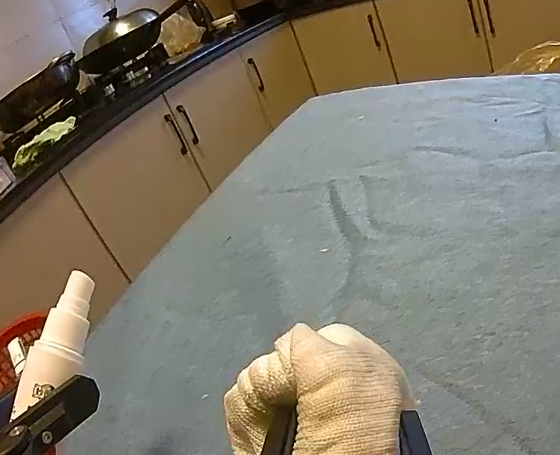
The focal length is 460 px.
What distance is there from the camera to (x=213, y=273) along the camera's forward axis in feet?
1.228

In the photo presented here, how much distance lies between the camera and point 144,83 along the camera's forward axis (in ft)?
4.034

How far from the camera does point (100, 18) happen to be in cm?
162.3

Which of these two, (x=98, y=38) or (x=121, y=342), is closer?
(x=121, y=342)

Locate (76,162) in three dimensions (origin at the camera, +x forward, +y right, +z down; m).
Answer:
(0.999, -0.478, -0.165)

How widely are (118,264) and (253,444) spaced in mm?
1052

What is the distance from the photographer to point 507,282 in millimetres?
249

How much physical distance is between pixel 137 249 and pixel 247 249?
84.0 cm

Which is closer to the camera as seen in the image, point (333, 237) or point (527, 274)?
point (527, 274)

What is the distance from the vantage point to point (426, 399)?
0.205 metres

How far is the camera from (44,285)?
0.920m

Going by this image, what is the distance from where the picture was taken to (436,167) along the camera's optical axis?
15.33 inches

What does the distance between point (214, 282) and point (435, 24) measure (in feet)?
4.843

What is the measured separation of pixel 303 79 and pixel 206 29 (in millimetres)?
472

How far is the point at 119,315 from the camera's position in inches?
14.81

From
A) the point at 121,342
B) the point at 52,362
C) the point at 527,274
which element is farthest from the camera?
the point at 121,342

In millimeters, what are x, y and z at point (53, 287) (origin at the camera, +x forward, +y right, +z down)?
(938, -511, 115)

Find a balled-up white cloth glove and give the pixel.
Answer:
[342,423]
